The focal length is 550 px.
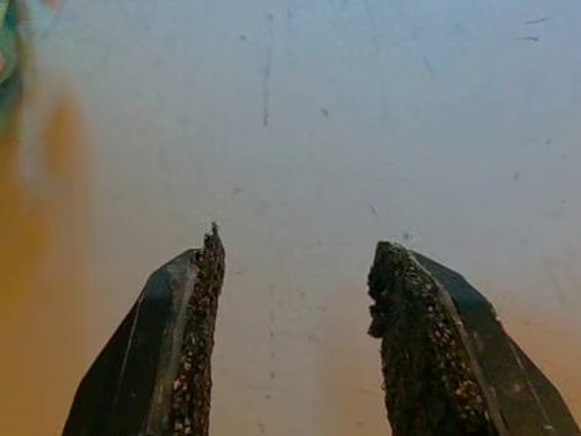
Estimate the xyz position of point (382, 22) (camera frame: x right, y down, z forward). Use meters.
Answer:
(0.026, -0.056, 0.158)

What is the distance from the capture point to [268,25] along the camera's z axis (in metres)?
0.175

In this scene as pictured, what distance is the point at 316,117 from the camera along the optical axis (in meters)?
0.174

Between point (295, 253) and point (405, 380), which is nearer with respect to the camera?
point (405, 380)

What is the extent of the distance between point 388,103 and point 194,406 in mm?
112

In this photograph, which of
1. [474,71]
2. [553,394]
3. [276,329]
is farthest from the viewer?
[276,329]

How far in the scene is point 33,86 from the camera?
0.734 feet

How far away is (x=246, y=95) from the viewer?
0.185 m

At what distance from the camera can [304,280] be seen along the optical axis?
186 mm

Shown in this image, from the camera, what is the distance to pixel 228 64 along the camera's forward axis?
186 millimetres

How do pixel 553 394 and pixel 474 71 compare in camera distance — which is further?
pixel 474 71

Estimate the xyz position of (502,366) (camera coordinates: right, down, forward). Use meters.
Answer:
(0.029, 0.020, 0.079)

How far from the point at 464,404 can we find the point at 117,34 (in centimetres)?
18.3

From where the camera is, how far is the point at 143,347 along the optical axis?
0.080 m

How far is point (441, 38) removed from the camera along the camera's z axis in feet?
0.497

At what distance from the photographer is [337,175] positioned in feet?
0.574

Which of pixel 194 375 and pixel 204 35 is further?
pixel 204 35

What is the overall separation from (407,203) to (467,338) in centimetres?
8.6

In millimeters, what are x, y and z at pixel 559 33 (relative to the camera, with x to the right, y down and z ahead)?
(66, -45, 139)

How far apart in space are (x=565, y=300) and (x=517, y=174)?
0.115 feet

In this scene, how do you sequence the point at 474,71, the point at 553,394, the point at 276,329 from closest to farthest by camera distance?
the point at 553,394 → the point at 474,71 → the point at 276,329

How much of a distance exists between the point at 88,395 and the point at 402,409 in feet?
0.170
